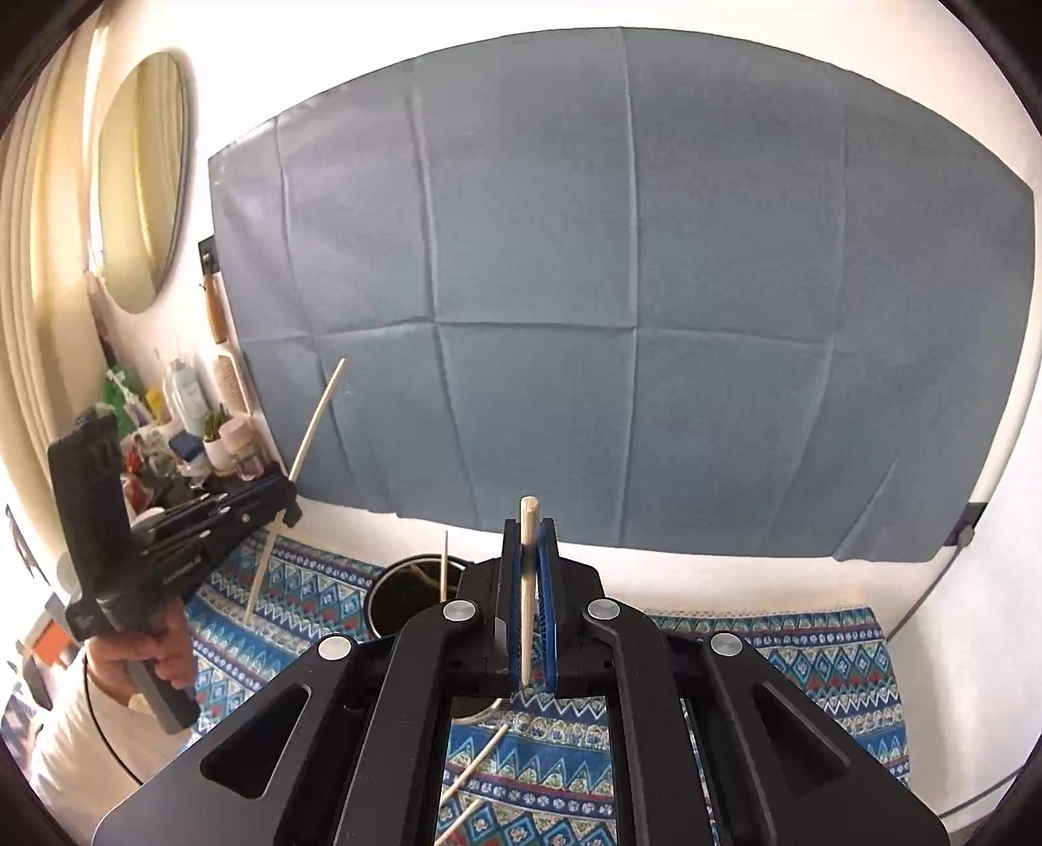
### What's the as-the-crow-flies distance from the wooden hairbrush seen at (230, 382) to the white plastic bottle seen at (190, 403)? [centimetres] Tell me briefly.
roughly 15.9 cm

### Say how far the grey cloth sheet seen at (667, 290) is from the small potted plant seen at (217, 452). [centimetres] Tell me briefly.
I'd say 76.0 cm.

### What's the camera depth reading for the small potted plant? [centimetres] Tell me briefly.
I'd say 58.7 cm.

